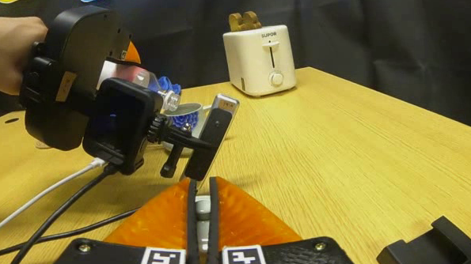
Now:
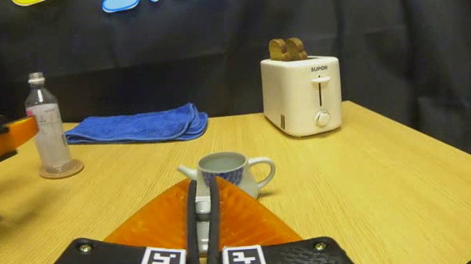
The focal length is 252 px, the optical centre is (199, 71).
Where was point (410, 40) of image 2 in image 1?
[364, 9]
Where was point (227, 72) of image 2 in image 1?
[195, 47]
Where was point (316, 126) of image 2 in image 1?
[271, 86]
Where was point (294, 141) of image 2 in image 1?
[254, 100]
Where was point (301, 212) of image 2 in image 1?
[253, 146]
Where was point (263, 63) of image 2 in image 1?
[225, 36]
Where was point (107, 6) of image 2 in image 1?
out of view
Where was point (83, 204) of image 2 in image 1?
[76, 160]
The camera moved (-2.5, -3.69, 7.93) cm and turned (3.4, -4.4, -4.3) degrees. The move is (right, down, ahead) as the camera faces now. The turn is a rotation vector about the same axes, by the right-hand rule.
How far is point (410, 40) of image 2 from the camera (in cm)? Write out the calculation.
In image 1: (364, 9)
Lens distortion: too large to triangulate
Estimated depth ~ 49.7 cm
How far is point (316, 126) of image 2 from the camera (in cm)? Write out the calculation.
In image 1: (271, 86)
Lens distortion: too large to triangulate
Estimated depth ~ 42.1 cm
